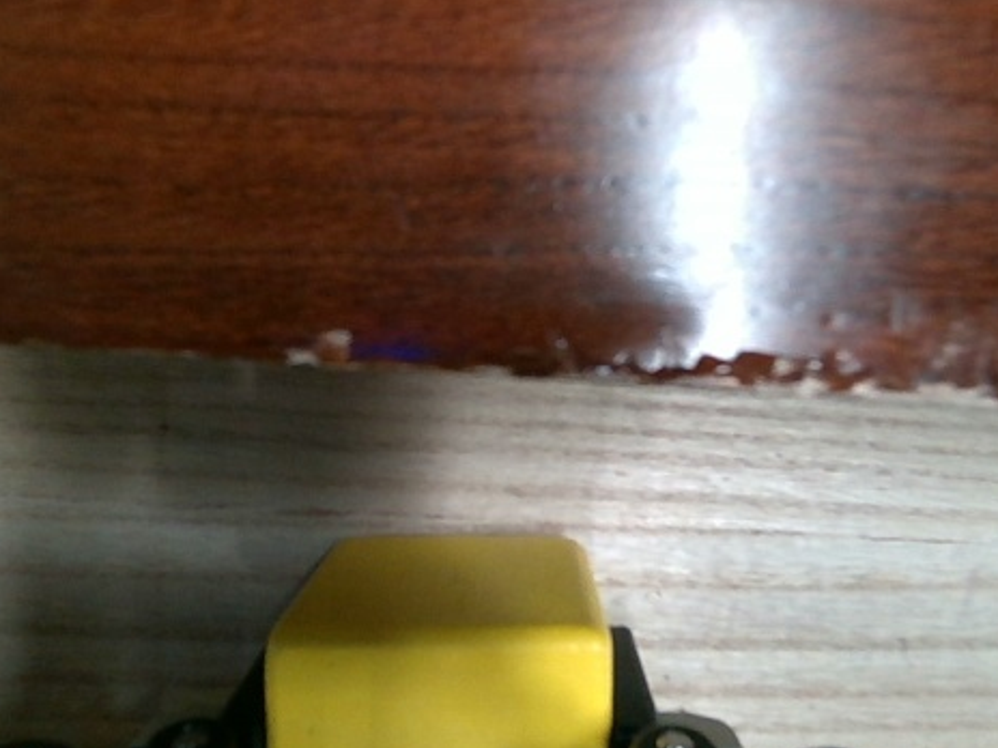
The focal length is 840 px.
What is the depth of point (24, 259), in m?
0.074
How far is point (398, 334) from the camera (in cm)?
7.8
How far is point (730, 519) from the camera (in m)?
0.171
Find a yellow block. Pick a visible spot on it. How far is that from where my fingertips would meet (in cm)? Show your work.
Where the fingertips would meet: pixel (460, 671), depth ≈ 16.4 cm
Yellow block: pixel (439, 665), depth ≈ 11.8 cm
Ahead = object depth - fingertip depth = 11.8 - 16.4 = -4.6 cm
Right of the fingertips ≈ 0.0 cm
Down from the fingertips ≈ -1.8 cm
Distance = √(ahead² + right² + down²) = √((-4.6)² + 0.0² + (-1.8)²) = 4.9 cm
